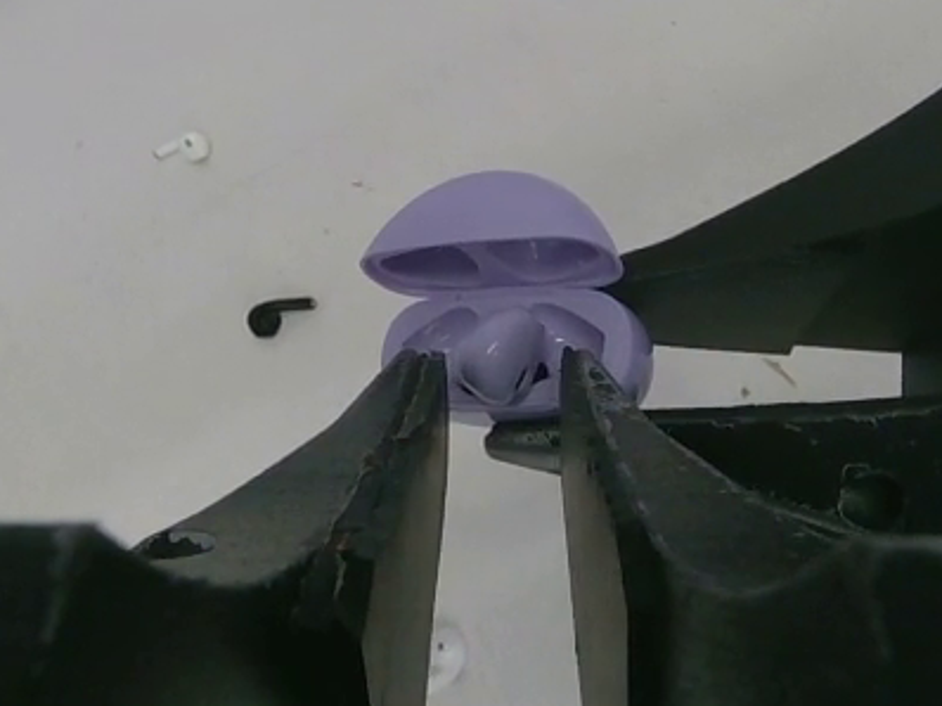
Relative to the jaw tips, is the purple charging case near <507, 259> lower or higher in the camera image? Higher
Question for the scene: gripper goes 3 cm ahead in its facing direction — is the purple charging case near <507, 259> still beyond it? No
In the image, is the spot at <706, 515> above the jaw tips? No
